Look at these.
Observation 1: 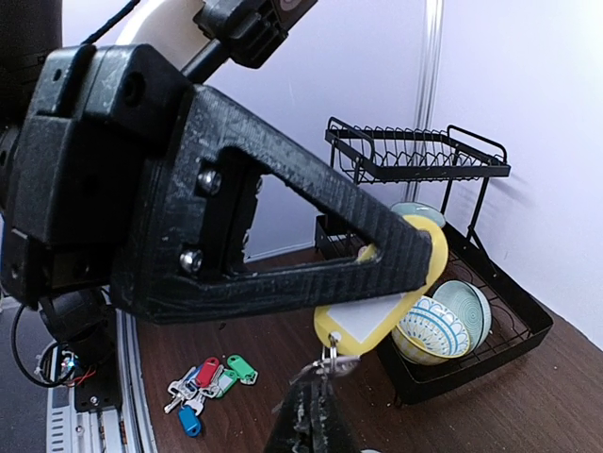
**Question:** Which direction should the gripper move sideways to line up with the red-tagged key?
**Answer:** left

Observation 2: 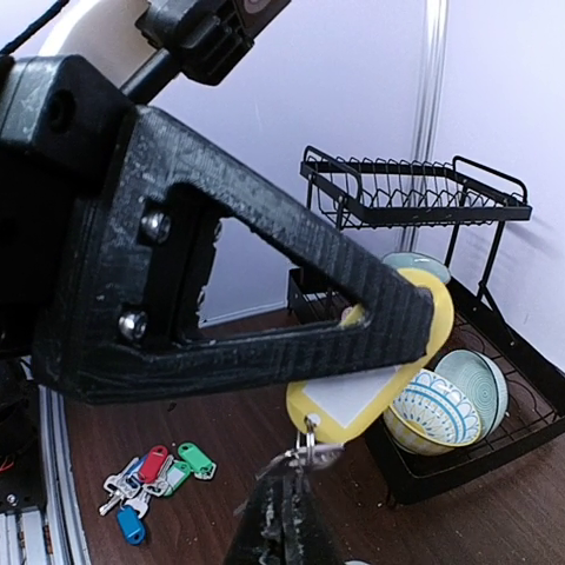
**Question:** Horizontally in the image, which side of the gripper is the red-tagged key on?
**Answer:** left

